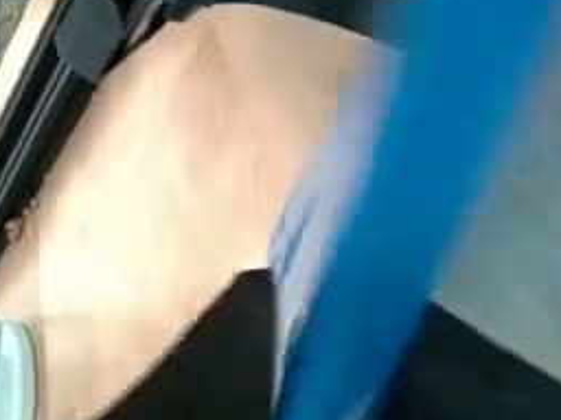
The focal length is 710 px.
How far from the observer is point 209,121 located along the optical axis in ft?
1.03

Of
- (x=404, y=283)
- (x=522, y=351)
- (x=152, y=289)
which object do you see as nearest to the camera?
(x=404, y=283)

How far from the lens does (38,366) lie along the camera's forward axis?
0.42 metres

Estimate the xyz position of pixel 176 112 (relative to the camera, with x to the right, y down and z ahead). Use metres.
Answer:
(-0.051, -0.047, 0.339)

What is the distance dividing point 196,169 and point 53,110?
0.15 meters

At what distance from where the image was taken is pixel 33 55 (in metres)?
0.45

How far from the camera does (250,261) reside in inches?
10.99

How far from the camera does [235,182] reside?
11.62 inches

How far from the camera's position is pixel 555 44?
0.638 feet

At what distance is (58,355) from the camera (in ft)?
1.32

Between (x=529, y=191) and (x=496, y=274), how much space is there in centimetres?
2.4

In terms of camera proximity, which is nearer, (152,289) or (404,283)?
(404,283)

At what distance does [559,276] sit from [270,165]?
12.4cm

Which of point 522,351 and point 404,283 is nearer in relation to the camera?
point 404,283

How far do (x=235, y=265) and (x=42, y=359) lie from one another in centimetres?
18.9

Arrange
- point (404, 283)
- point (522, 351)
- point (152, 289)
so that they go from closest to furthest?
point (404, 283) < point (522, 351) < point (152, 289)

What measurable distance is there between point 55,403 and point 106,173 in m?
0.13

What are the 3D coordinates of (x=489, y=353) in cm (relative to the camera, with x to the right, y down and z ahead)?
(2.2, 1.5, 7.8)

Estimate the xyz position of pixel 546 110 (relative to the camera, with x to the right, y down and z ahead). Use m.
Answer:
(0.071, -0.027, 0.194)

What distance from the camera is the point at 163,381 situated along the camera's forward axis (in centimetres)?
7.0

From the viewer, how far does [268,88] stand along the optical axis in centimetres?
28.4

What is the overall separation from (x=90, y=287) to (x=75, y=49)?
0.643ft
